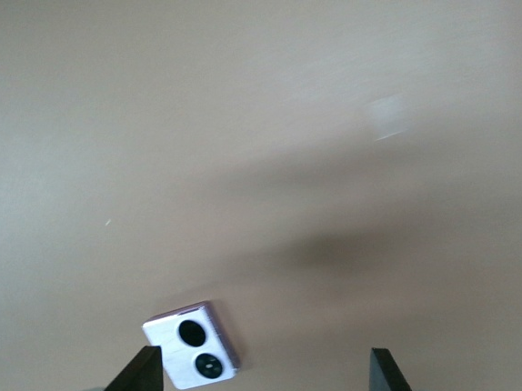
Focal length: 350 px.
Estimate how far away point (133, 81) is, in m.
0.30
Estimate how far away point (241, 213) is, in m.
0.32
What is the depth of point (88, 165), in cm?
33.3
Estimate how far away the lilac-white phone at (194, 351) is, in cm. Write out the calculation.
Actual size ≈ 8.7 cm
Endpoints: (173, 310), (211, 383)
Apparent size = √((211 − 173)² + (383 − 310)²) = 82 px
Depth = focal length × actual size / apparent size = 350 × 8.7 / 82 = 37.1 cm
